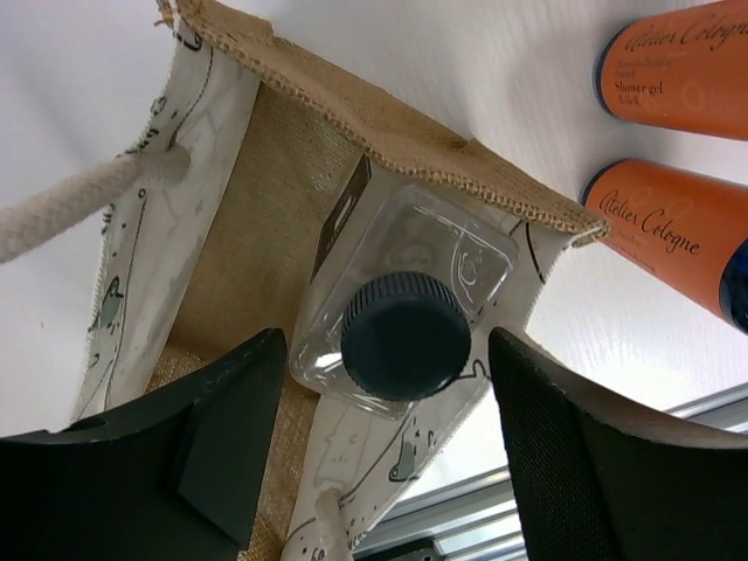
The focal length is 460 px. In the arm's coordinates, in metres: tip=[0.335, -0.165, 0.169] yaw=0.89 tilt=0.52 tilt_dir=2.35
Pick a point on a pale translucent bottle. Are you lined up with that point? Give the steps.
Pale translucent bottle: pixel (418, 263)
Spot straight below the gripper: (382, 340)
Gap right in the image ≈ 0.010 m
Gap up in the image ≈ 0.030 m
Image right, in the arm's axes = (cos(yaw), sin(yaw)) = (cos(0.89), sin(0.89)) = (0.629, 0.777)
Image up, in the arm's axes = (-sin(yaw), cos(yaw)) = (-0.777, 0.629)
Move = gap right × image right + gap up × image up = 0.010 × (0.629, 0.777) + 0.030 × (-0.777, 0.629) = (-0.017, 0.027) m
Goal = tip + move = (0.335, -0.165) + (-0.017, 0.027) = (0.318, -0.138) m
Length of the move = √((-0.017)² + 0.027²) = 0.032 m
Lined up (within 0.02 m)? 0.032 ≥ 0.02, so no
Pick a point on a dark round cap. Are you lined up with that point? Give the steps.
Dark round cap: pixel (406, 330)
Spot straight below the gripper: (382, 340)
Gap right in the image ≈ 0.005 m
Gap up in the image ≈ 0.017 m
Image right, in the arm's axes = (cos(yaw), sin(yaw)) = (cos(0.89), sin(0.89)) = (0.629, 0.777)
Image up, in the arm's axes = (-sin(yaw), cos(yaw)) = (-0.777, 0.629)
Move = gap right × image right + gap up × image up = 0.005 × (0.629, 0.777) + 0.017 × (-0.777, 0.629) = (-0.010, 0.015) m
Goal = tip + move = (0.335, -0.165) + (-0.010, 0.015) = (0.325, -0.150) m
Length of the move = √((-0.010)² + 0.015²) = 0.018 m
Lined up (within 0.02 m)? 0.018 < 0.02, so yes
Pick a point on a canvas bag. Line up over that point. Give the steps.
Canvas bag: pixel (271, 123)
Spot straight below the gripper: (382, 340)
Gap right in the image ≈ -0.056 m
Gap up in the image ≈ 0.064 m
Image right, in the arm's axes = (cos(yaw), sin(yaw)) = (cos(0.89), sin(0.89)) = (0.629, 0.777)
Image up, in the arm's axes = (-sin(yaw), cos(yaw)) = (-0.777, 0.629)
Move = gap right × image right + gap up × image up = -0.056 × (0.629, 0.777) + 0.064 × (-0.777, 0.629) = (-0.085, -0.003) m
Goal = tip + move = (0.335, -0.165) + (-0.085, -0.003) = (0.250, -0.168) m
Length of the move = √((-0.085)² + (-0.003)²) = 0.085 m
Lined up before moving (within 0.02 m)? 0.085 ≥ 0.02, so no
